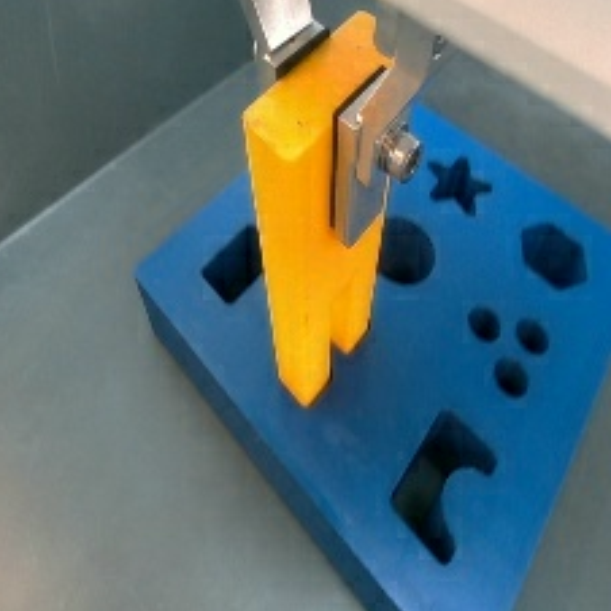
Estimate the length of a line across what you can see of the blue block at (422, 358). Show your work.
True span: about 24.2 cm
Opposite edges: (269, 476), (597, 224)
Span in pixels = sqrt((597 - 269)^2 + (476 - 224)^2) = 414 px
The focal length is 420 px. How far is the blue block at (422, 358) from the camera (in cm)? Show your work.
Depth = focal length * true span / span in pixels = 420 * 24.2 / 414 = 24.6 cm
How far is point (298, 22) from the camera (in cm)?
12.9
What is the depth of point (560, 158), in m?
0.34
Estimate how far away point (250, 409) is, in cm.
21.2
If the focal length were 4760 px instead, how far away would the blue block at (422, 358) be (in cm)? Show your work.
Depth = focal length * true span / span in pixels = 4760 * 24.2 / 414 = 278.2 cm
